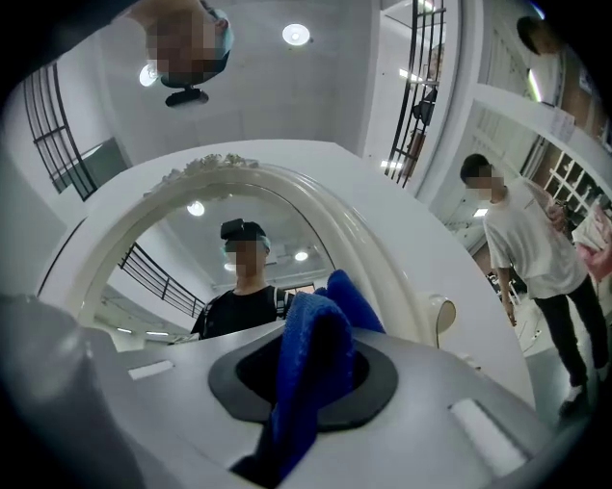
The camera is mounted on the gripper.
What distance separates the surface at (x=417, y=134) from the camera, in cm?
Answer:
174.8 cm from the camera.
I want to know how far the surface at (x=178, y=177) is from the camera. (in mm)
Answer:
Its depth is about 268 mm.
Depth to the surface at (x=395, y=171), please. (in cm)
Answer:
It's about 253.5 cm away.
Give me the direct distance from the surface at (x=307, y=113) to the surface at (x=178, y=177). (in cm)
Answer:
It comes to 346.0 cm.
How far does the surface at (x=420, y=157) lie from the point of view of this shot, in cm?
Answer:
Roughly 162.6 cm.
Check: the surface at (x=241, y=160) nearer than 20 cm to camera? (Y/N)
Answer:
N
